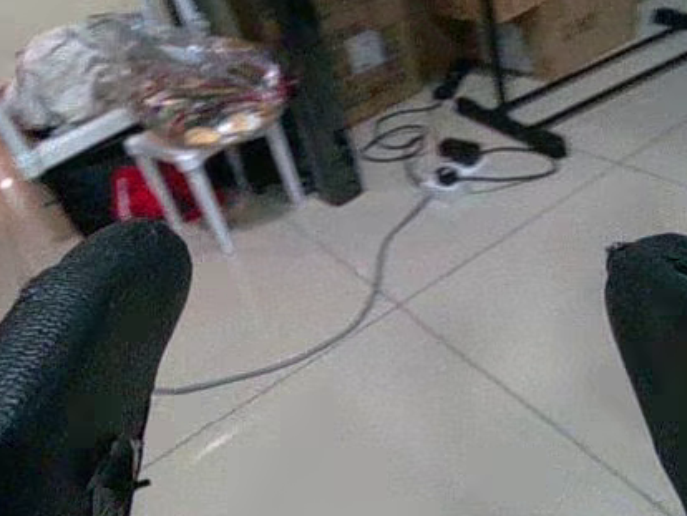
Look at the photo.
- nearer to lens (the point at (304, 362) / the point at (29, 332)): The point at (29, 332).
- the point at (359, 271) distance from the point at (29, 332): 119.5 cm.
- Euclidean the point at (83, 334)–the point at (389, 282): 114.8 cm.
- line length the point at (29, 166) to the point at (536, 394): 112.4 cm.
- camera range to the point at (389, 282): 121.3 cm.
